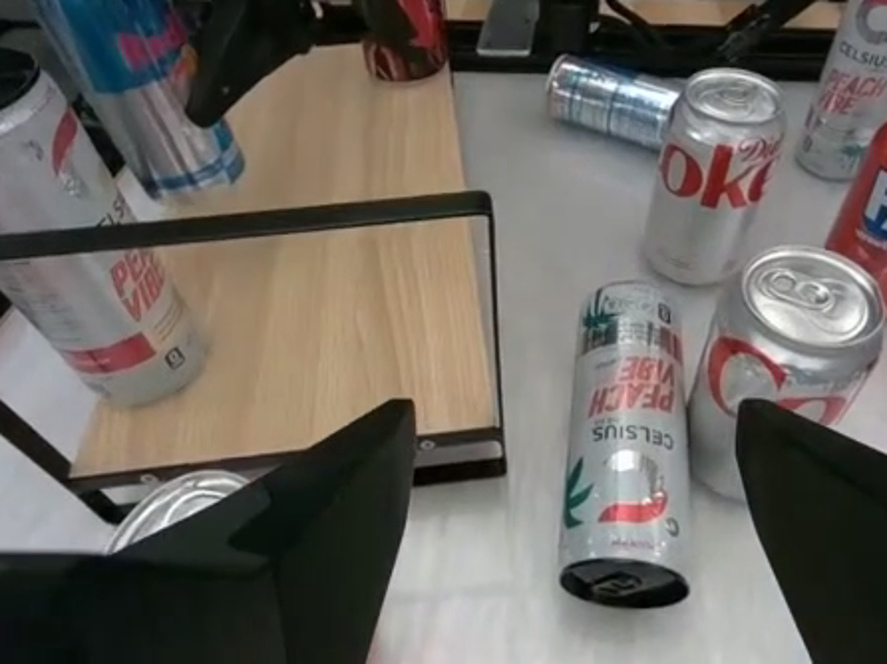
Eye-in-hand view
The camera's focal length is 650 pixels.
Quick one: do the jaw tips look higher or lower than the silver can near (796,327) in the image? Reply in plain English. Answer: The jaw tips are lower in the image.
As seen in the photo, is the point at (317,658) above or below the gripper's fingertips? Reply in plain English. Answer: In the photo, the point at (317,658) is below the gripper's fingertips.
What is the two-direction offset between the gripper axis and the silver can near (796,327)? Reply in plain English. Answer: Shift 9.5 centimetres right and 3.1 centimetres down.
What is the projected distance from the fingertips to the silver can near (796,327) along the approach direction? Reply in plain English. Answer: Looks like 12.6 centimetres.
